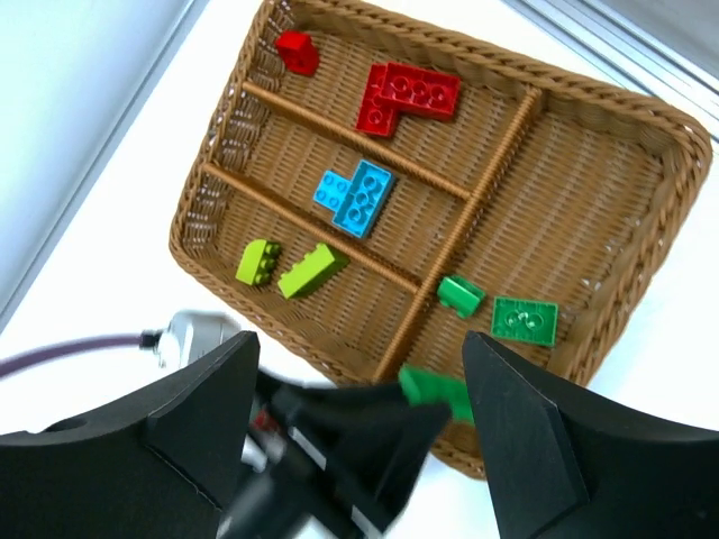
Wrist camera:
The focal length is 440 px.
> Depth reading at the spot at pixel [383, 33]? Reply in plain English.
The spot at pixel [383, 33] has a depth from the camera of 370 mm.
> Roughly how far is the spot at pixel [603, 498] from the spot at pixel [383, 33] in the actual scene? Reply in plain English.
From the spot at pixel [603, 498] to the spot at pixel [383, 33] it is 389 mm.
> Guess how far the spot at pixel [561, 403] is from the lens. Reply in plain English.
The depth at the spot at pixel [561, 403] is 84 mm.
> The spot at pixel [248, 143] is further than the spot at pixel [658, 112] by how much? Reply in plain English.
The spot at pixel [248, 143] is farther from the camera than the spot at pixel [658, 112] by 186 mm.
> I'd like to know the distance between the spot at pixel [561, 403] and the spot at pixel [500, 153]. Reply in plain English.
Measured in 3D, the distance from the spot at pixel [561, 403] to the spot at pixel [500, 153] is 268 mm.
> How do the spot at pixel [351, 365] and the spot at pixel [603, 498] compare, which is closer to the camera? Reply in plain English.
Measured from the camera, the closer of the spot at pixel [351, 365] and the spot at pixel [603, 498] is the spot at pixel [603, 498].
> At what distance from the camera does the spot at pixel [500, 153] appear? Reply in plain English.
The picture puts the spot at pixel [500, 153] at a depth of 319 mm.
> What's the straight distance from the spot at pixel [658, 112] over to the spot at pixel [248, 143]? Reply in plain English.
The vector from the spot at pixel [658, 112] to the spot at pixel [248, 143] has a length of 367 mm.
